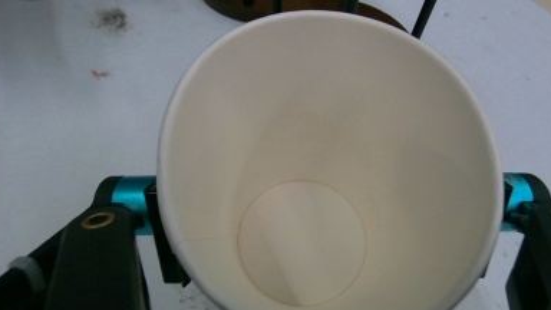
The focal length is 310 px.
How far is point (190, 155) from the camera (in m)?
0.072
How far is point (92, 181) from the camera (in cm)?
16.1
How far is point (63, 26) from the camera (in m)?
0.217
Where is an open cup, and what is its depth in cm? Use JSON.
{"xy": [329, 178], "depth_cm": 12.1}
